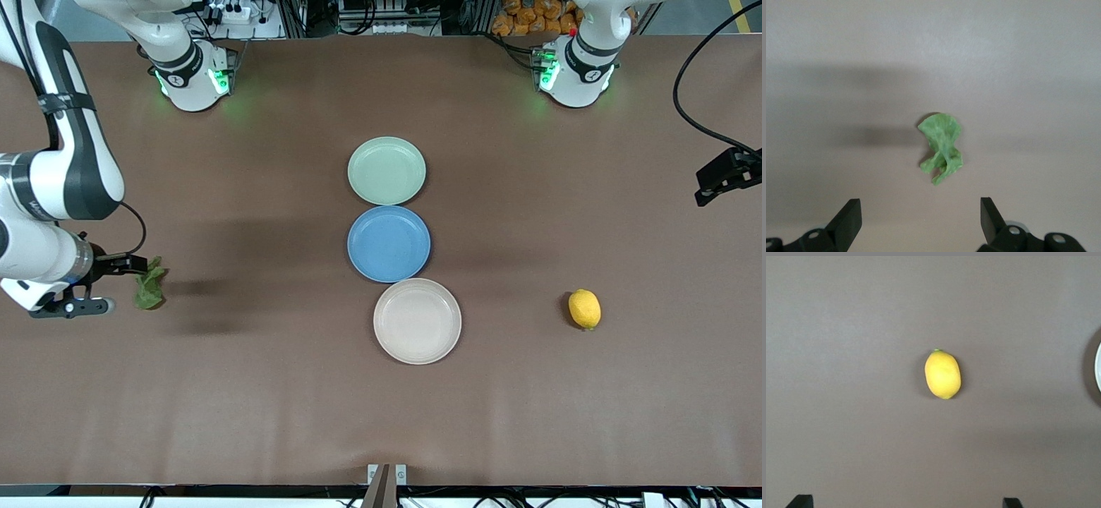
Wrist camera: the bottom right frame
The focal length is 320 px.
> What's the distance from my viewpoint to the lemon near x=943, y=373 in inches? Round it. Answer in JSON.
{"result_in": 22}
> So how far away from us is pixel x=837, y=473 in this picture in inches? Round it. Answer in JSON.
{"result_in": 25}
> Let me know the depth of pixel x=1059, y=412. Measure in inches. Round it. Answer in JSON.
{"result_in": 24}
